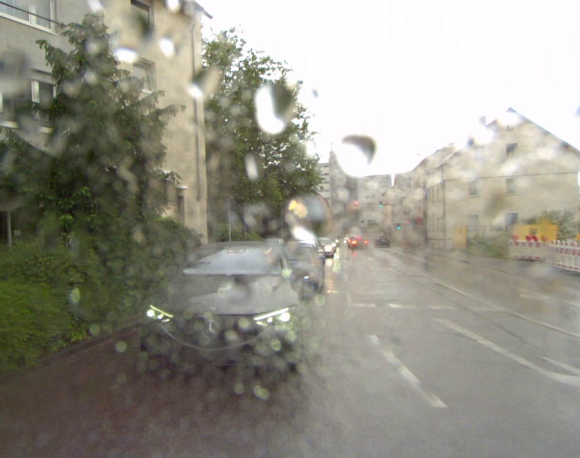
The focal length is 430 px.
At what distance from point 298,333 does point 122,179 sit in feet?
15.1

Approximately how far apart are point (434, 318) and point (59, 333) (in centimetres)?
738

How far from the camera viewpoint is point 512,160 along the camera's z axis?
4087 centimetres

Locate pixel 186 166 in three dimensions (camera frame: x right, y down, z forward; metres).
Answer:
(-4.54, -2.68, 18.16)

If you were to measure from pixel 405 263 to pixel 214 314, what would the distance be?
897 inches

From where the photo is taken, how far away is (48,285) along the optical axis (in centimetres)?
562

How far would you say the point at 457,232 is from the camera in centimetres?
3911

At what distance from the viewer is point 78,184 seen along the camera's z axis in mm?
7604

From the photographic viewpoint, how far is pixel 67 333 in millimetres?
5434

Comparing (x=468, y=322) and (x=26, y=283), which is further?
(x=468, y=322)

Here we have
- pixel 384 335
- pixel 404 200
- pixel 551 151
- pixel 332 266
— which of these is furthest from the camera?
pixel 404 200

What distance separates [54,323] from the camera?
4.85 m

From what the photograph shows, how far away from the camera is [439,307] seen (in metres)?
11.3

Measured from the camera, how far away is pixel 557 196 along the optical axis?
40607mm

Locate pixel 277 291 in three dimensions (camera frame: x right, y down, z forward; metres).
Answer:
(-0.22, 0.80, 5.63)

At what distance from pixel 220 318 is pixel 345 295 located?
894cm

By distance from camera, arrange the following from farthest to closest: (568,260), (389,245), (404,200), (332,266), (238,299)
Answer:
1. (404,200)
2. (389,245)
3. (332,266)
4. (568,260)
5. (238,299)

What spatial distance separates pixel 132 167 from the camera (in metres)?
7.95

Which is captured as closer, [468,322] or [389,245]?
[468,322]

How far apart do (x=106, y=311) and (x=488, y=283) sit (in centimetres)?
3942

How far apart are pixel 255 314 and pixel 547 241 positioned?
2394 cm

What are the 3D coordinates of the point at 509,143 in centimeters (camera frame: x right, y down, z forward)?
(1730, -693, 4097)
